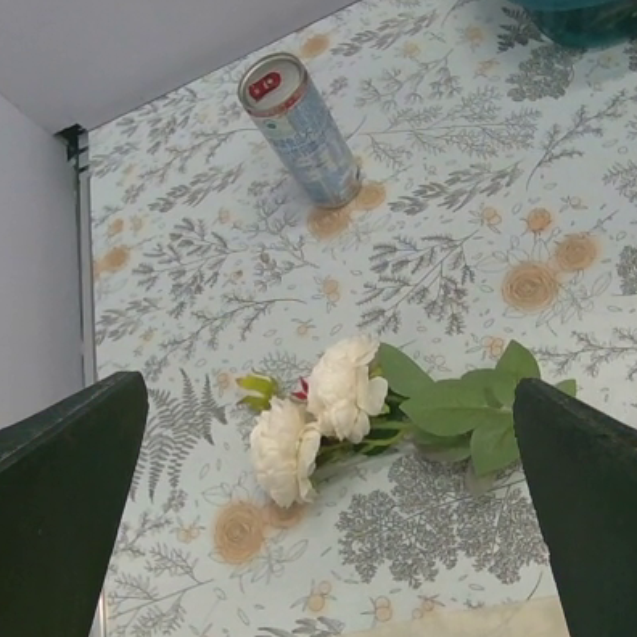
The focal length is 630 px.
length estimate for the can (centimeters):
13.7
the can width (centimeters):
4.9
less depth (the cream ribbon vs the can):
cream ribbon
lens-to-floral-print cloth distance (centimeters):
49.0
